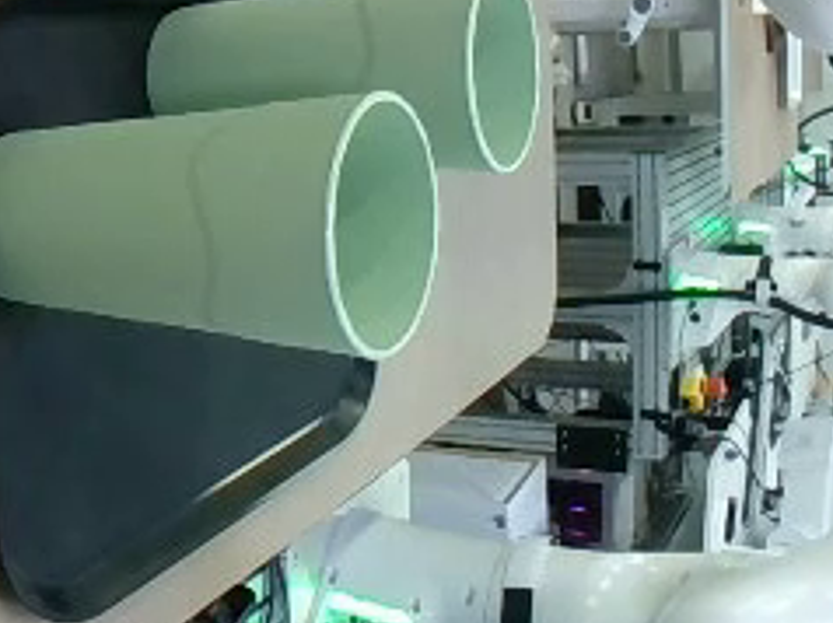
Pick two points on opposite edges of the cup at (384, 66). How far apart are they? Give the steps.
Real size ≈ 17.1 cm
Opposite edges: (148, 66), (540, 66)
Size in pixels = 540 - 148 = 392 px
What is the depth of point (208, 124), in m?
0.415
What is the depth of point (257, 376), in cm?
65.0
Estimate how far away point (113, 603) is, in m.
0.529
